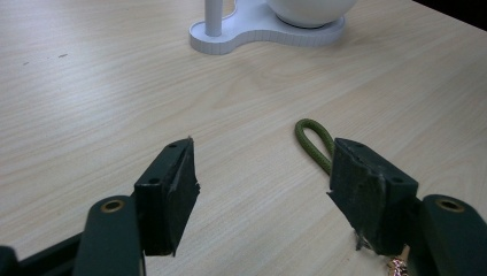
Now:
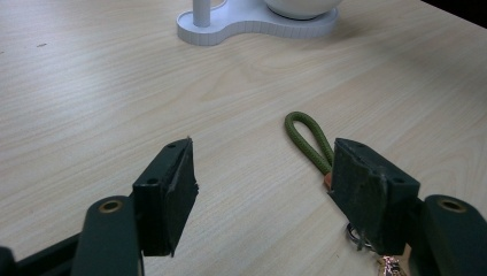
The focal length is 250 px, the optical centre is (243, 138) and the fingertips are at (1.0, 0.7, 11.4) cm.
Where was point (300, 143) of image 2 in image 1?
[310, 149]
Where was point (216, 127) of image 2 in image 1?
[229, 133]
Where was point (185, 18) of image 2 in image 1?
[197, 28]
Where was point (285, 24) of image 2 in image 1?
[294, 33]
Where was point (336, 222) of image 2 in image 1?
[345, 226]
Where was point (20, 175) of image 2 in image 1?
[47, 179]
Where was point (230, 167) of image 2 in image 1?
[243, 172]
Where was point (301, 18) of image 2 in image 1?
[309, 27]
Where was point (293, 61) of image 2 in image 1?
[302, 69]
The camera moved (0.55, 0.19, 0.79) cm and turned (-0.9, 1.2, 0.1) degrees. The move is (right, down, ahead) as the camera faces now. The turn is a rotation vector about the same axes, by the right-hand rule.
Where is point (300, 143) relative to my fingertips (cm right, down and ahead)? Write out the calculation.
In image 1: (310, 149)
Lens distortion: small
With the camera's turn undone = (310, 149) rotated by (0.9, -1.2, -0.1) degrees = (304, 145)
Disparity in x = 304 - 300 = 4 px, too small to triangulate
Depth by eye ≈ 20.0 cm
Right of the camera = (x - centre x) * depth / focal length = (300 - 243) * 20.0 / 250 = 4.6 cm
Down from the camera = (y - centre y) * depth / focal length = (143 - 138) * 20.0 / 250 = 0.4 cm
From the fingertips = (right, down, depth) - fingertips = (4.6, 0.4, 20.0) - (1.0, 0.7, 11.4) = (3.6, -0.3, 8.6) cm
If I closed now, would that point be between the fingertips? no
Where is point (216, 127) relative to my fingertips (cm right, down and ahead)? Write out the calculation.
In image 1: (229, 133)
Lens distortion: small
With the camera's turn undone = (229, 133) rotated by (0.9, -1.2, -0.1) degrees = (224, 129)
Disparity in x = 224 - 216 = 8 px, too small to triangulate
Depth by eye ≈ 20.7 cm
Right of the camera = (x - centre x) * depth / focal length = (216 - 243) * 20.7 / 250 = -2.2 cm
Down from the camera = (y - centre y) * depth / focal length = (127 - 138) * 20.7 / 250 = -0.9 cm
From the fingertips = (right, down, depth) - fingertips = (-2.2, -0.9, 20.7) - (1.0, 0.7, 11.4) = (-3.2, -1.6, 9.3) cm
If I closed now, would that point be between the fingertips? no
